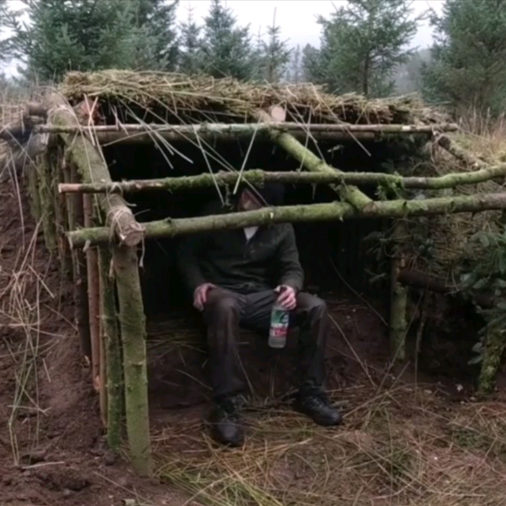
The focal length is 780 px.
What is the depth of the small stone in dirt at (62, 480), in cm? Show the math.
Endpoints: (35, 475), (89, 480)
Physical size ≈ 26.6 cm
Apparent size = √((89 − 35)² + (480 − 475)²) = 54 px
Distance = focal length × physical size / apparent size = 780 × 26.6 / 54 = 384.2 cm
